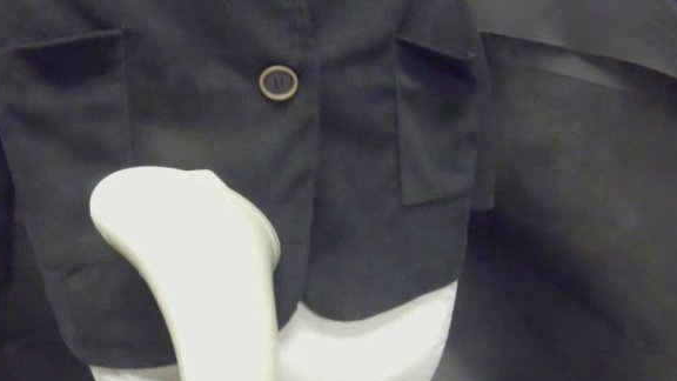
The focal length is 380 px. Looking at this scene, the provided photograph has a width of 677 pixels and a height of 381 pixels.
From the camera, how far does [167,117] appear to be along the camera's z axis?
184 mm

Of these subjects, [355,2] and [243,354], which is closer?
[243,354]

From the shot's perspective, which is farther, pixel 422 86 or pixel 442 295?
pixel 442 295

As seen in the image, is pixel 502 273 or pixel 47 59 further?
pixel 502 273

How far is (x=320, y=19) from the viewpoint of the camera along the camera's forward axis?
22.0cm

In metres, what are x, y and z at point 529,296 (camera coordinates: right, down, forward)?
(0.319, 0.167, 0.534)

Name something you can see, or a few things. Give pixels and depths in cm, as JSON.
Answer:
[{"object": "white form", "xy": [362, 366], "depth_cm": 26.7}, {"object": "dark jacket", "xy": [196, 85], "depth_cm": 18.9}, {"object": "garment steamer", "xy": [215, 343], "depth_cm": 10.4}]

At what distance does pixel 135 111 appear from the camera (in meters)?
0.174

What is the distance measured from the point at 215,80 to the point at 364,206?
133 millimetres

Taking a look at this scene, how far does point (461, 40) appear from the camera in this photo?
0.957 ft

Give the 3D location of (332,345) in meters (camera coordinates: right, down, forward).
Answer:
(-0.001, 0.129, 0.259)

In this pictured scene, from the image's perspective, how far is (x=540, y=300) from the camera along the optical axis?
52.0 cm

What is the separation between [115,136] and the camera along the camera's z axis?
171mm

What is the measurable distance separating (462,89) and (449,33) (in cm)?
5.7

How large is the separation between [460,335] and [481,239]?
0.715 ft

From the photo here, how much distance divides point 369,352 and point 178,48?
274 mm

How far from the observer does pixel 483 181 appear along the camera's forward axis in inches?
13.97

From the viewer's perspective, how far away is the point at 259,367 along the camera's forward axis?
10.6 cm
